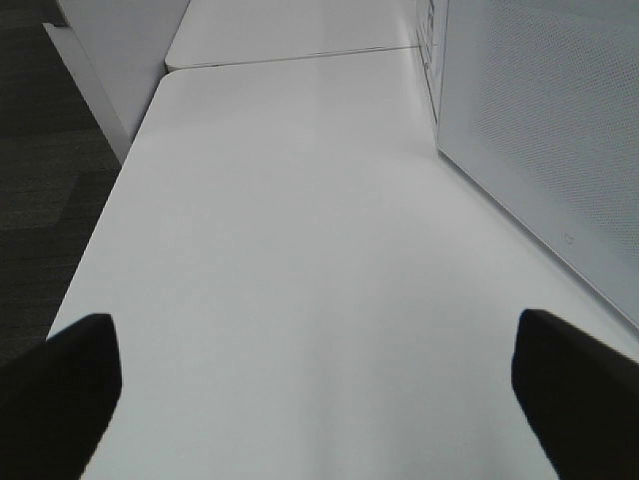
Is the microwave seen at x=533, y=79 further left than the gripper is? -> Nope
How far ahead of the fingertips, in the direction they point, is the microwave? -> Around 269 mm forward.
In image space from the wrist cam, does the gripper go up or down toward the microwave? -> Move the hand up.
